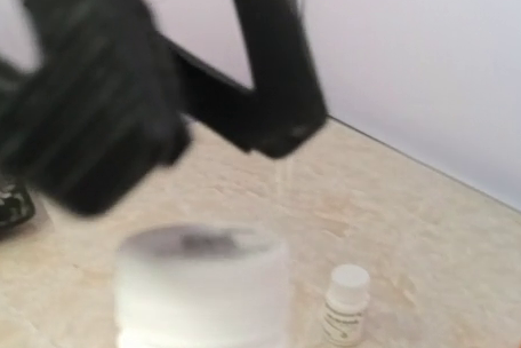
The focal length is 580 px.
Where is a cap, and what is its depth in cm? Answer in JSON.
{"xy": [197, 286], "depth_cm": 7.3}
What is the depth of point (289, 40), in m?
0.113
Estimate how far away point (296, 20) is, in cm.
11.3
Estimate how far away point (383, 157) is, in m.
0.745
